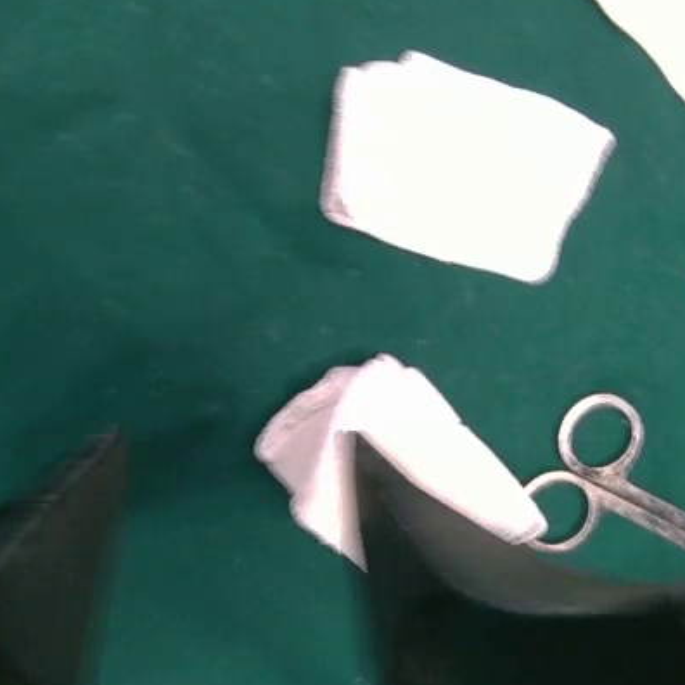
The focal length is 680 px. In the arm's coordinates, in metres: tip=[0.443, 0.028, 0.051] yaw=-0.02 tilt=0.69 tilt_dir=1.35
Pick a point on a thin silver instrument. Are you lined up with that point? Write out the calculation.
Thin silver instrument: pixel (608, 488)
Spot straight below the gripper: (219, 402)
Offset right in the picture ≈ 0.123 m
Offset up in the picture ≈ -0.036 m
Picture right, in the arm's axes = (cos(yaw), sin(yaw)) = (cos(-0.02), sin(-0.02)) = (1.000, -0.020)
Picture up, in the arm's axes = (-sin(yaw), cos(yaw)) = (0.020, 1.000)
Move = offset right × picture right + offset up × picture up = 0.123 × (1.000, -0.020) + (-0.036) × (0.020, 1.000) = (0.122, -0.038) m
New position = tip + move = (0.443, 0.028) + (0.122, -0.038) = (0.565, -0.010) m
Length of the move = √(0.122² + (-0.038)²) = 0.128 m
Lined up (within 0.02 m)? 0.128 ≥ 0.02, so no
